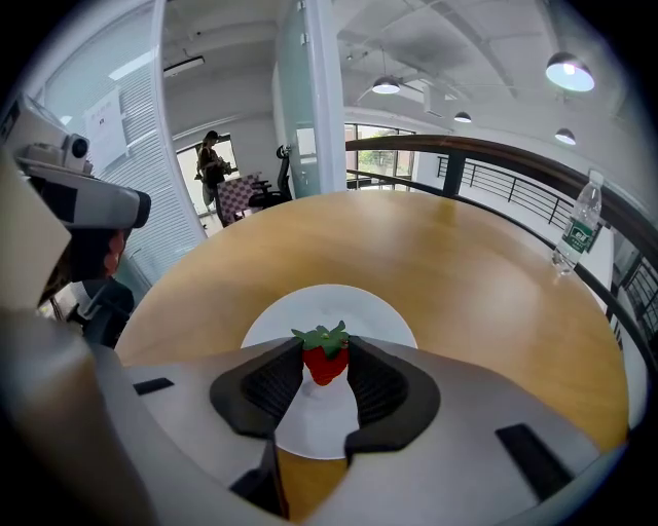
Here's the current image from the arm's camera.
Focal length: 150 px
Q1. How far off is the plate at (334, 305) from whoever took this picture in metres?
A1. 0.159

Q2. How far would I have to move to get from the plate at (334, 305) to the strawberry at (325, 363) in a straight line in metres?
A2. 0.067

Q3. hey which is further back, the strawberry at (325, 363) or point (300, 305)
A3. point (300, 305)

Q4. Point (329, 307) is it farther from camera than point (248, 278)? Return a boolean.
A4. False

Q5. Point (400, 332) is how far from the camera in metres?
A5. 0.128

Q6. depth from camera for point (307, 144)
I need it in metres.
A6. 0.985

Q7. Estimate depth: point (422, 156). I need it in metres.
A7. 4.488

